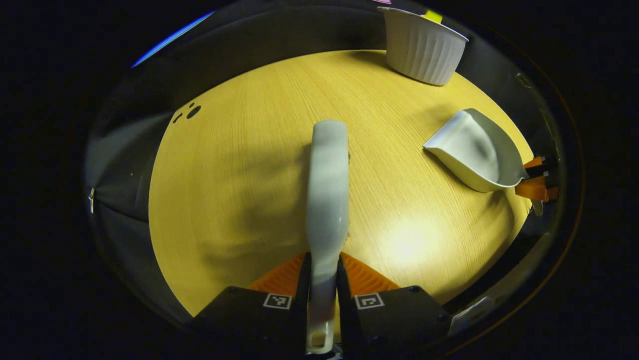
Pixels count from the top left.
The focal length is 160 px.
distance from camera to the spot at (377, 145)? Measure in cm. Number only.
17.7
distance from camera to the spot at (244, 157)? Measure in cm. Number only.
18.7
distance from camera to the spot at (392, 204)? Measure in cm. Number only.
15.3
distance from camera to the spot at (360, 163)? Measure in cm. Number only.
17.1
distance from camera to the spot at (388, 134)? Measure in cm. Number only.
18.2
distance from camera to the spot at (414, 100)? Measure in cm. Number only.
20.2
